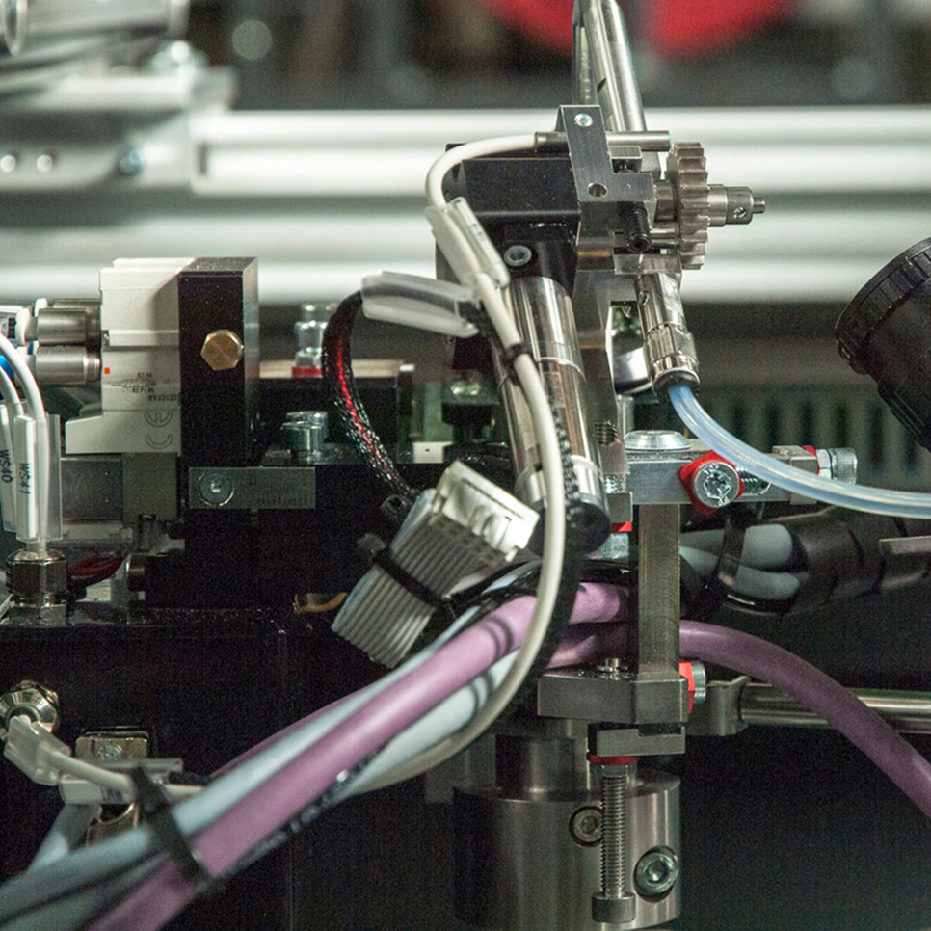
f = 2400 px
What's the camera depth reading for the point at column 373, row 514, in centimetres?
About 52.0 cm.
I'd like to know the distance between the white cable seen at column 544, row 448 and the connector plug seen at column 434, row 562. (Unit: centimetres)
About 3.1 cm.
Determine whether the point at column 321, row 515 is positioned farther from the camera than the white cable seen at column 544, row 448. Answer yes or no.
Yes.
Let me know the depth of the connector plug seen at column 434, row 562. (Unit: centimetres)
About 45.4 cm.
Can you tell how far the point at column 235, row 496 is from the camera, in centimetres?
About 50.9 cm.
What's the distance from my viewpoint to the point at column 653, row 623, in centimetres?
About 49.6 cm.
